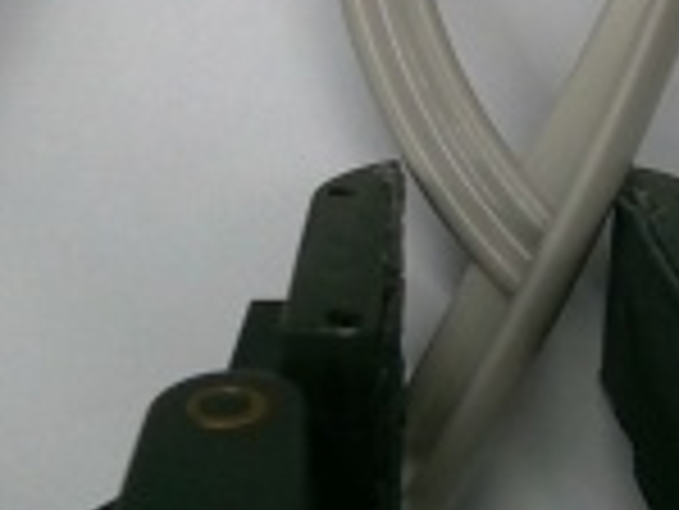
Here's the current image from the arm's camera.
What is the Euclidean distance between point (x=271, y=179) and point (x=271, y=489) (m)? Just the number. 0.067
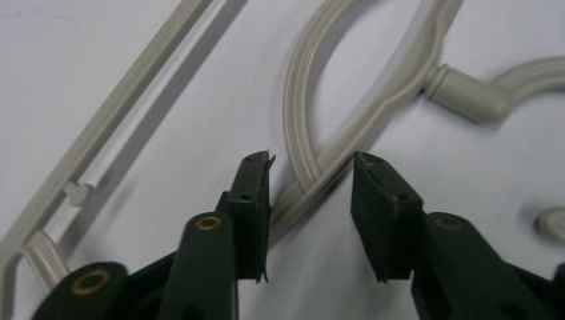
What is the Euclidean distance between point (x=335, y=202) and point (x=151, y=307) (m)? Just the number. 0.072
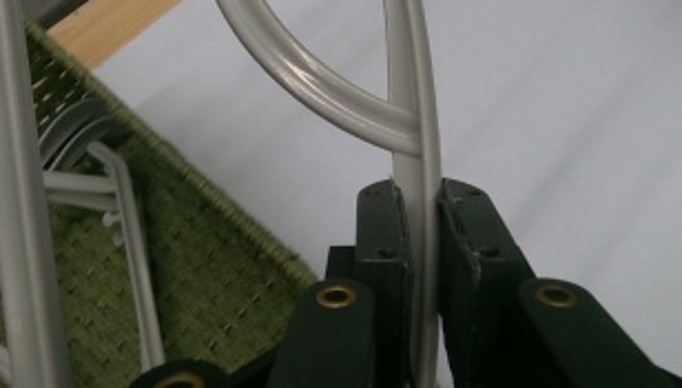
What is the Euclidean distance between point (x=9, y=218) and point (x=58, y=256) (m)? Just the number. 0.292
